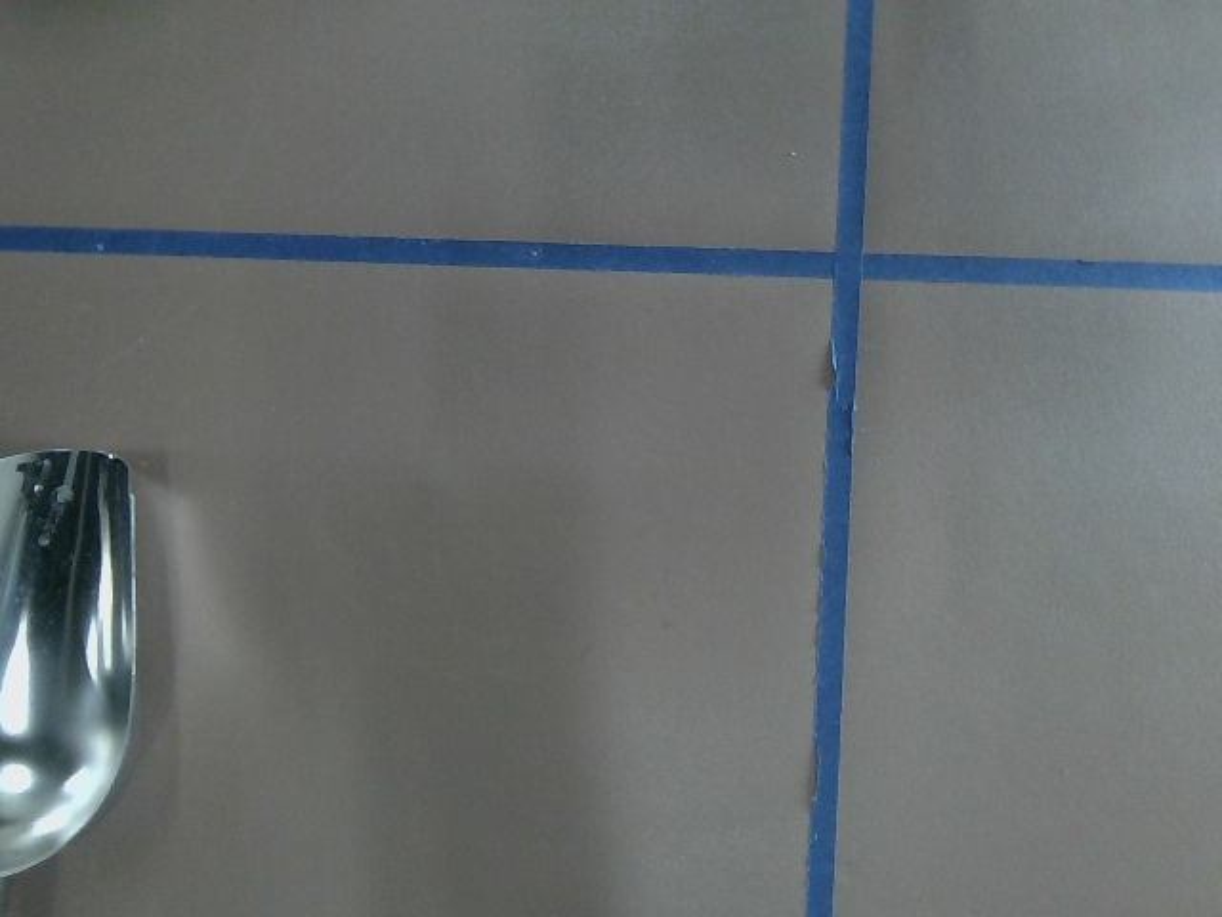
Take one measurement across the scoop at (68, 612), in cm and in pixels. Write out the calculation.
Physical span ~ 14.6 cm
Edge pixels: (68, 449), (68, 843)
Apparent span = 843 - 449 = 394 px
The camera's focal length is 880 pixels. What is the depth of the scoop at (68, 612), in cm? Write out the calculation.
Distance from the camera = focal length * physical span / apparent span = 880 * 14.6 / 394 = 32.6 cm
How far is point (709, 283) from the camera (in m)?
0.34
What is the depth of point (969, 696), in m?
0.33
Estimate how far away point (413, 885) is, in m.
0.34
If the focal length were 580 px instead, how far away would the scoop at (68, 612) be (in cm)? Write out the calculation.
Distance from the camera = focal length * physical span / apparent span = 580 * 14.6 / 394 = 21.5 cm
